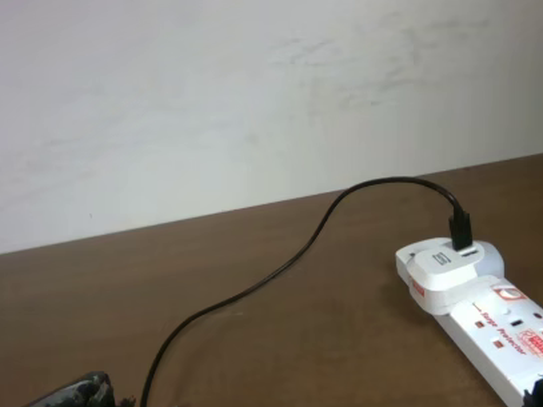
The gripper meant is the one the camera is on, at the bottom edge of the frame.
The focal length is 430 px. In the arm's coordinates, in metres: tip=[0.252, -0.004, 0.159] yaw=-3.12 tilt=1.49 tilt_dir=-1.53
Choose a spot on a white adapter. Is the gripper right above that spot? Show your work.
White adapter: at (442, 268)
Where the gripper would land: below the image
Error right in the image: about 0.064 m
Error up in the image: about 0.207 m
Image right, in the arm's axes = (cos(yaw), sin(yaw)) = (cos(-3.12), sin(-3.12)) = (-1.000, -0.022)
Image up, in the arm's axes = (-sin(yaw), cos(yaw)) = (0.022, -1.000)
Move = error right * image right + error up * image up = 0.064 * (-1.000, -0.022) + 0.207 * (0.022, -1.000) = (-0.059, -0.208) m
New position = tip + move = (0.252, -0.004) + (-0.059, -0.208) = (0.193, -0.212) m
Length of the move = sqrt((-0.059)^2 + (-0.208)^2) = 0.216 m
Lined up (within 0.02 m)? 0.216 >= 0.02, so no
